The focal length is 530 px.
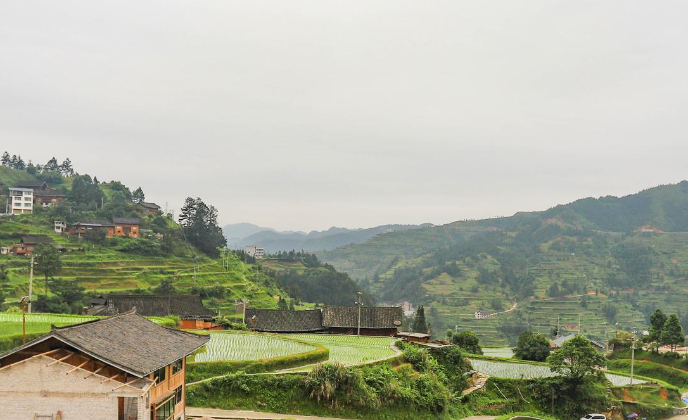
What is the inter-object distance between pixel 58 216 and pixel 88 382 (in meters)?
75.6

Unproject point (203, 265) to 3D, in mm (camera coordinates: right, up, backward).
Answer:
(-19001, -8340, -75479)

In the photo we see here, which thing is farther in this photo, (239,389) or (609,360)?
(609,360)

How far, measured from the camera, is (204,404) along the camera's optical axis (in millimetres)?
25028

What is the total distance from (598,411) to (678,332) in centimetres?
1961

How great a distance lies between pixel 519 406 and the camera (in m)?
35.7

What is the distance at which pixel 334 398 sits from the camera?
26431mm

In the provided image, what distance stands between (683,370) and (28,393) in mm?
54227

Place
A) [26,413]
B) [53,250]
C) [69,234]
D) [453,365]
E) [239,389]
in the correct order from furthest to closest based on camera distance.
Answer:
1. [69,234]
2. [53,250]
3. [453,365]
4. [239,389]
5. [26,413]

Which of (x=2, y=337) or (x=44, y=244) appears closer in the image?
(x=2, y=337)

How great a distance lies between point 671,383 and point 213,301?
48.9 m

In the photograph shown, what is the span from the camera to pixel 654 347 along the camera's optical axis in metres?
52.0

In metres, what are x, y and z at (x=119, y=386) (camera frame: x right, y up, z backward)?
(-6.70, -5.47, -16.26)

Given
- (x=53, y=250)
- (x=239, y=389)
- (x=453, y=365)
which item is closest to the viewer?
(x=239, y=389)

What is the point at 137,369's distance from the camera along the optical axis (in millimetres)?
16136

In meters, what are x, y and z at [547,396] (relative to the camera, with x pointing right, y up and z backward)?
(15.44, -14.18, -37.02)

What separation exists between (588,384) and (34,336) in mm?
35723

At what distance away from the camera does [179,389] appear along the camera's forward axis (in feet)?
63.4

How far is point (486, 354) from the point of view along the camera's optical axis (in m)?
60.1

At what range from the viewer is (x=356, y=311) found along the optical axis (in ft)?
164

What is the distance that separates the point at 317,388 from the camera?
26366 millimetres

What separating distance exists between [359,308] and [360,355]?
598 inches

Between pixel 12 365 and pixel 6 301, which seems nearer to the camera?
pixel 12 365
